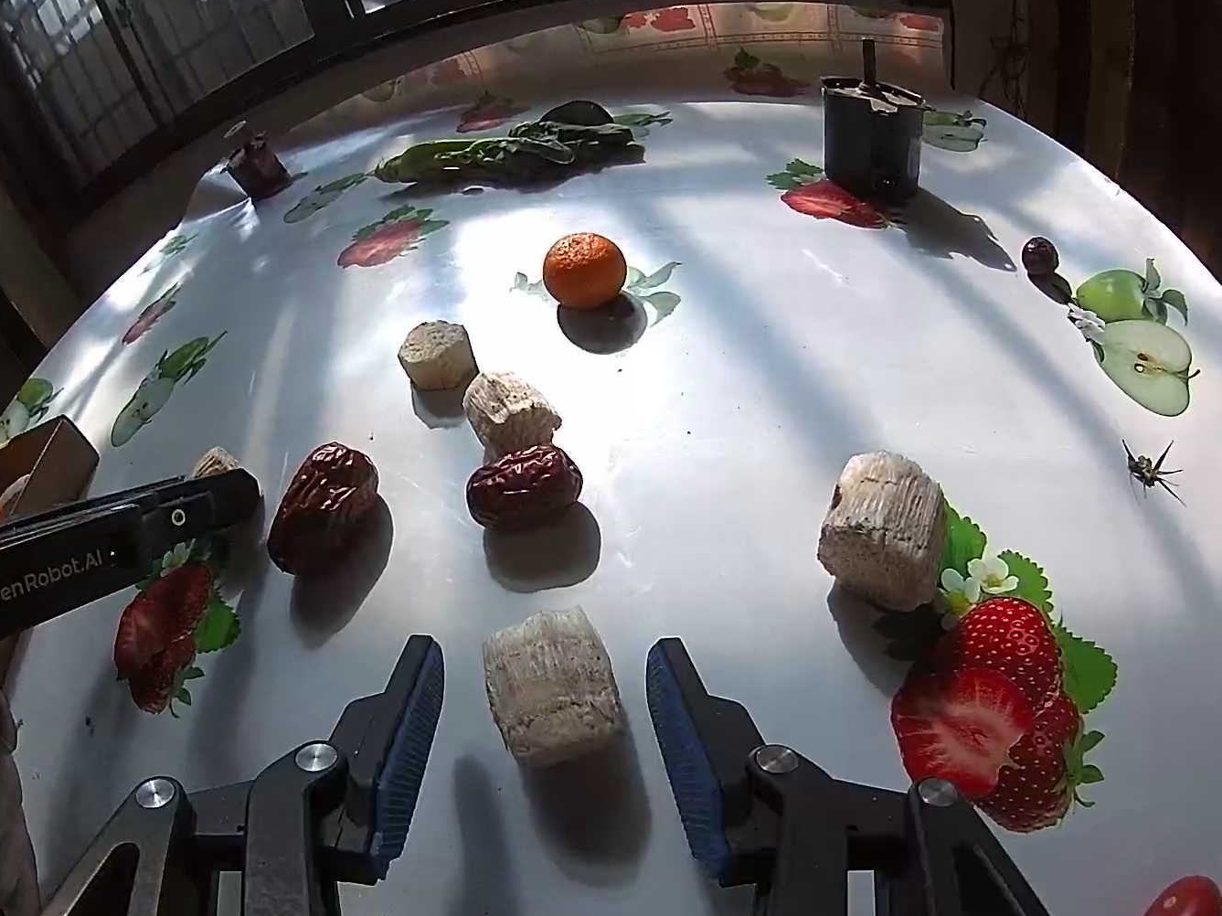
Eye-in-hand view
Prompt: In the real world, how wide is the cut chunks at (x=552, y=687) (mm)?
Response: 26 mm

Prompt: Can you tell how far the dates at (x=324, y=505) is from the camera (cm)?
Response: It's about 15.7 cm away.

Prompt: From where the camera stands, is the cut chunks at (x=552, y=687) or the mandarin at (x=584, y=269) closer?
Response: Looks like the cut chunks.

